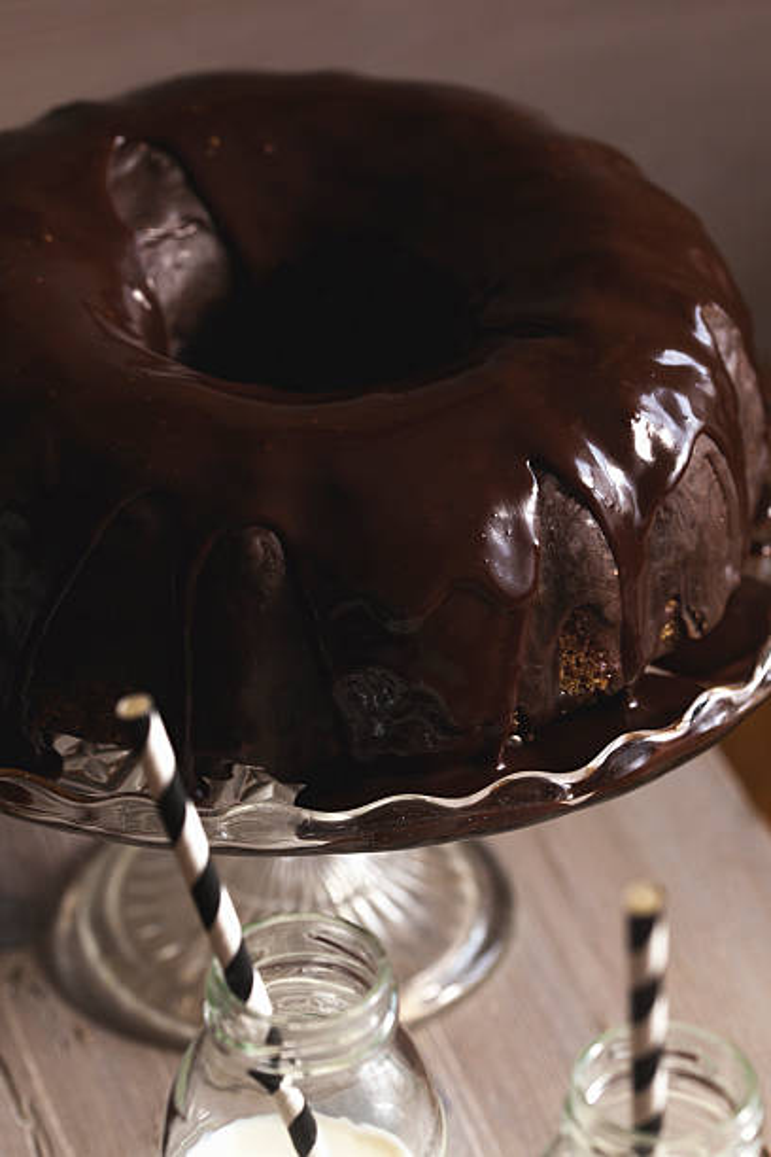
Input: Q: distance between the bottle neck at (690,1099) and the glass milk bottle at (314,1053)?
Output: 3.6 inches
Input: Would the glass milk bottle at (314,1053) go between two walls 6 inches apart? Return a boolean.
Output: True
Input: What's the overall length of the bottle rim at (679,1052)?
Output: 1.7 inches
Input: Give an estimate of the distance between the bottle rim at (679,1052) and the cake stand base at (373,891).
Output: 10.1 inches
Input: Which is greater in size, the bottle neck at (690,1099) or the cake stand base?
Output: The cake stand base
